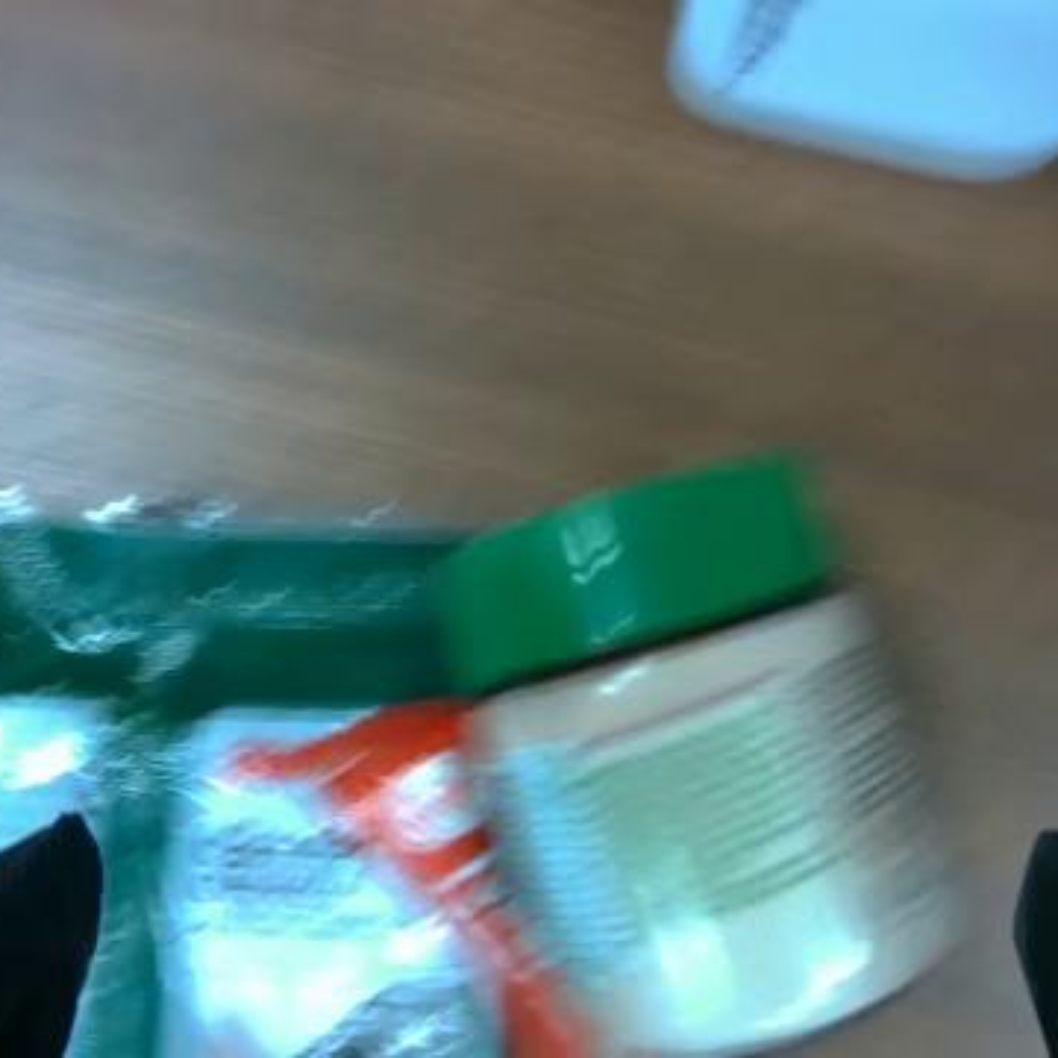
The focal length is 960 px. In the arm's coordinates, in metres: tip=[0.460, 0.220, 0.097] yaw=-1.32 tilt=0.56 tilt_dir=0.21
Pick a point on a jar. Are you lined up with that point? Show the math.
Jar: pixel (695, 745)
Spot straight below the gripper: (551, 799)
Offset right in the picture ≈ 0.021 m
Offset up in the picture ≈ 0.009 m
Picture right, in the arm's axes = (cos(yaw), sin(yaw)) = (cos(-1.32), sin(-1.32)) = (0.248, -0.969)
Picture up, in the arm's axes = (-sin(yaw), cos(yaw)) = (0.969, 0.248)
Move = offset right × picture right + offset up × picture up = 0.021 × (0.248, -0.969) + 0.009 × (0.969, 0.248) = (0.014, -0.018) m
Target = tip + move = (0.460, 0.220) + (0.014, -0.018) = (0.474, 0.202) m
Length of the move = √(0.014² + (-0.018)²) = 0.023 m
Lined up (within 0.02 m)? 0.023 ≥ 0.02, so no
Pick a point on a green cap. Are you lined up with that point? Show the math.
Green cap: pixel (680, 553)
Spot straight below the gripper: (551, 799)
Offset right in the picture ≈ 0.020 m
Offset up in the picture ≈ 0.037 m
Picture right, in the arm's axes = (cos(yaw), sin(yaw)) = (cos(-1.32), sin(-1.32)) = (0.248, -0.969)
Picture up, in the arm's axes = (-sin(yaw), cos(yaw)) = (0.969, 0.248)
Move = offset right × picture right + offset up × picture up = 0.020 × (0.248, -0.969) + 0.037 × (0.969, 0.248) = (0.041, -0.010) m
Target = tip + move = (0.460, 0.220) + (0.041, -0.010) = (0.501, 0.210) m
Length of the move = √(0.041² + (-0.010)²) = 0.042 m
Lined up (within 0.02 m)? 0.042 ≥ 0.02, so no
